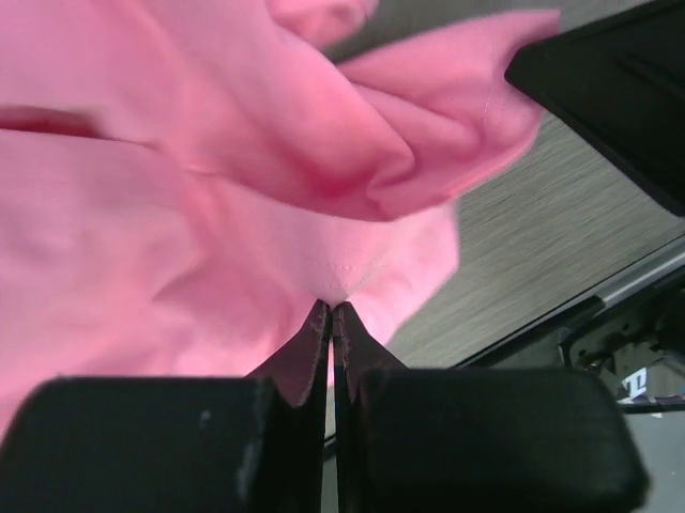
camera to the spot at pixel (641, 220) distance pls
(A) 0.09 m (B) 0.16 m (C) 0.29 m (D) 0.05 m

C

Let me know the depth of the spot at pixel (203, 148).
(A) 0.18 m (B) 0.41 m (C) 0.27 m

A

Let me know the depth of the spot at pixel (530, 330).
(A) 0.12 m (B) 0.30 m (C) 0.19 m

B

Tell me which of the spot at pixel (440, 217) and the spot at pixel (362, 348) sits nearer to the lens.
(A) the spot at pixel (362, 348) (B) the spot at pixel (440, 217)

A

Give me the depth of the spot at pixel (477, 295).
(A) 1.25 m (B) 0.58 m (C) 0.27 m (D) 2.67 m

C

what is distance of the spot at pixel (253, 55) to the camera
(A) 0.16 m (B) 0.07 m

A

